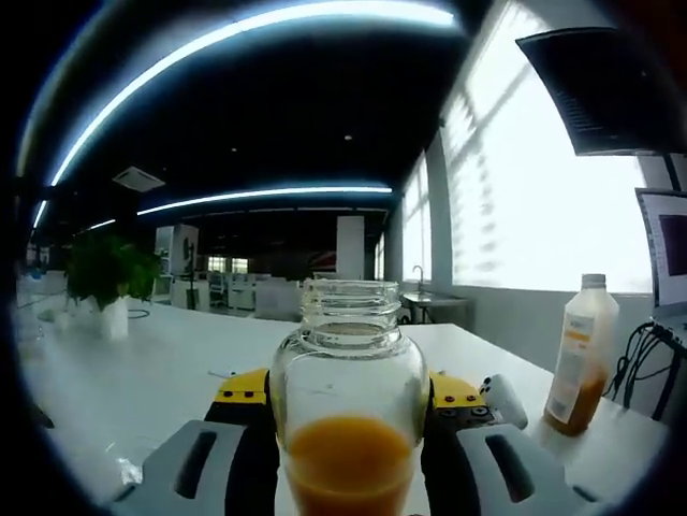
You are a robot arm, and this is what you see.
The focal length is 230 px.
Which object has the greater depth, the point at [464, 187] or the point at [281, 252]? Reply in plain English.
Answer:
Of the point at [464, 187] and the point at [281, 252], the one farther from the camera is the point at [281, 252].
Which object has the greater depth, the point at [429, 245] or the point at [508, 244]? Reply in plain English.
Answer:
Of the point at [429, 245] and the point at [508, 244], the one farther from the camera is the point at [429, 245].
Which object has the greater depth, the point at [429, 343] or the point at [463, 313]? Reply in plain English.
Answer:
Of the point at [429, 343] and the point at [463, 313], the one farther from the camera is the point at [463, 313].
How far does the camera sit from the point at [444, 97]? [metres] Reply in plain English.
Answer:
The point at [444, 97] is at a depth of 1.83 m.
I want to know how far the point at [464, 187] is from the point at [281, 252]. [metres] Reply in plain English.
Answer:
From the point at [464, 187] to the point at [281, 252] it is 4.24 m.
